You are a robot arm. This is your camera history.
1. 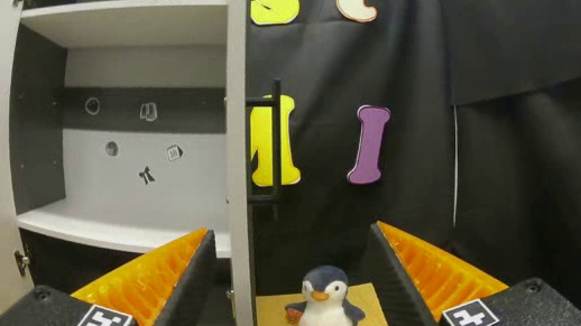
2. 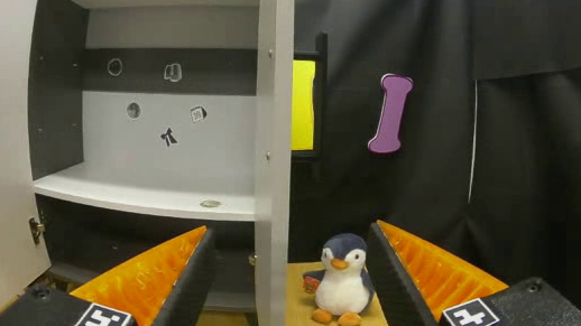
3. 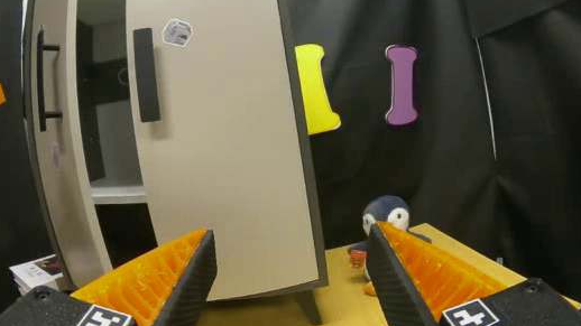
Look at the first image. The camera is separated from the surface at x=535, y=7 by sixty-seven centimetres.
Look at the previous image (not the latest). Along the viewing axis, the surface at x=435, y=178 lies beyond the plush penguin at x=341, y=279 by forty-nine centimetres.
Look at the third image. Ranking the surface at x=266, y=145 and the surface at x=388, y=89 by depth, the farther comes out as the surface at x=388, y=89.
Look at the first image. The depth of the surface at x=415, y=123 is one hundred fourteen centimetres.
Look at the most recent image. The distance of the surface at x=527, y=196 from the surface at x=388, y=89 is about seventy centimetres.
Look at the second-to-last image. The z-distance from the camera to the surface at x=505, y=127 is ninety-seven centimetres.
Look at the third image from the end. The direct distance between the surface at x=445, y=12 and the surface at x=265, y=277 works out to one hundred twenty-eight centimetres.
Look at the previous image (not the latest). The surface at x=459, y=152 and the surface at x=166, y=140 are one hundred centimetres apart.
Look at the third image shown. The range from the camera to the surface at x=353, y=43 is one hundred two centimetres.
